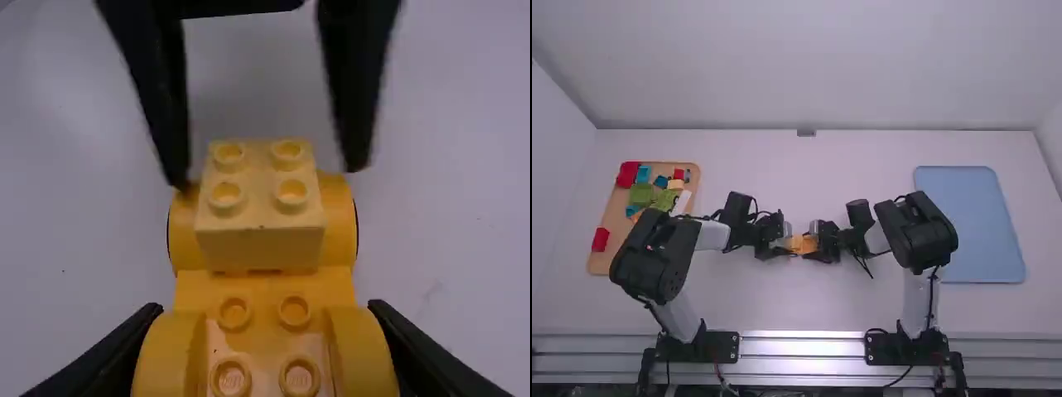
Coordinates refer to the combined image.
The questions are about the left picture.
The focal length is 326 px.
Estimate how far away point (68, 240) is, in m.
0.129
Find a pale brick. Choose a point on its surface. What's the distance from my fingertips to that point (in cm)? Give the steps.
Where the fingertips would meet: pixel (268, 321), depth ≈ 9.5 cm
Pale brick: pixel (261, 240), depth ≈ 8.1 cm
Forward = object depth − fingertip depth = 8.1 − 9.5 = -1.4 cm
Right of the fingertips ≈ -0.2 cm
Down from the fingertips ≈ -2.5 cm
Total distance = √(forward² + right² + down²) = √((-1.4)² + (-0.2)² + (-2.5)²) = 2.9 cm
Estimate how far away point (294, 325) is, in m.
0.083
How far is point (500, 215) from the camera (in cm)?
13.0
